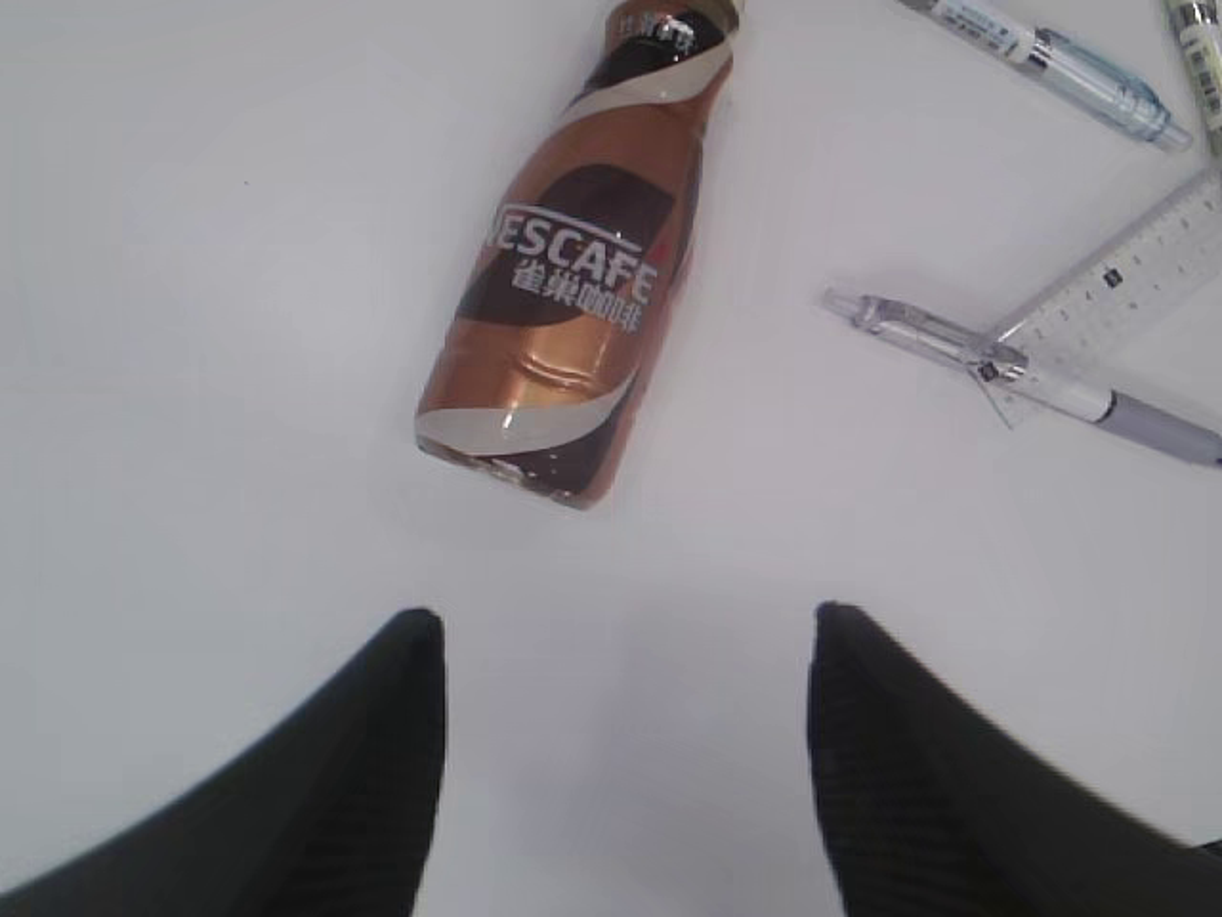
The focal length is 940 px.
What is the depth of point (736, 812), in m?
0.297
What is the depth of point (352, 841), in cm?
8.4
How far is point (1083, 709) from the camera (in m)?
0.306
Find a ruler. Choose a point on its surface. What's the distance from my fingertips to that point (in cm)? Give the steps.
Where the fingertips would meet: at (630, 674), depth ~ 12.0 cm
Ruler: at (1148, 272), depth ~ 29.9 cm
Ahead = object depth - fingertip depth = 29.9 - 12.0 = 17.9 cm
Right of the fingertips ~ 16.6 cm
Down from the fingertips ~ -8.0 cm
Straight-line distance = sqrt(ahead**2 + right**2 + down**2) = sqrt(17.9**2 + 16.6**2 + (-8.0)**2) = 25.7 cm
